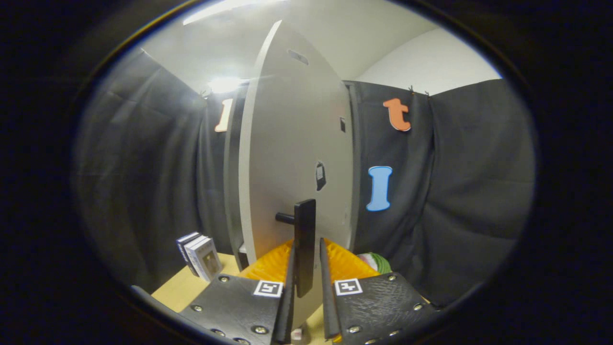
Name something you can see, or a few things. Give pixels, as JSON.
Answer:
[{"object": "wooden table", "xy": [179, 290]}]

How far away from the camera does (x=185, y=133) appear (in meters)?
0.799

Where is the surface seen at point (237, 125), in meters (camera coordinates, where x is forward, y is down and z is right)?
(0.384, -0.170, -0.205)

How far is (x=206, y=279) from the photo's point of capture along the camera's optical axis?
1.451ft

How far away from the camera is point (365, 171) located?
2.994 feet

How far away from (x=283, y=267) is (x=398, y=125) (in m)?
1.083

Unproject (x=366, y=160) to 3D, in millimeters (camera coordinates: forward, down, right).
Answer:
(906, -129, 340)

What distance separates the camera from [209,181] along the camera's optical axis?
931 mm

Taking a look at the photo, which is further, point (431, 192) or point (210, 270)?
point (431, 192)

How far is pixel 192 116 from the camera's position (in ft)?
2.741

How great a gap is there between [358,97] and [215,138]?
105.0 cm

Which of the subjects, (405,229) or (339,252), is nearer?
(339,252)

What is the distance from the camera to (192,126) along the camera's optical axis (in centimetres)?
85.8

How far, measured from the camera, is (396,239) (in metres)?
0.952

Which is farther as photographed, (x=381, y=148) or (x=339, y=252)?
(x=381, y=148)

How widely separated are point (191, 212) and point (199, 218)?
88 millimetres

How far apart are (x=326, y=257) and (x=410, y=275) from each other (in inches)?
58.11

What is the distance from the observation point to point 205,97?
0.934 meters
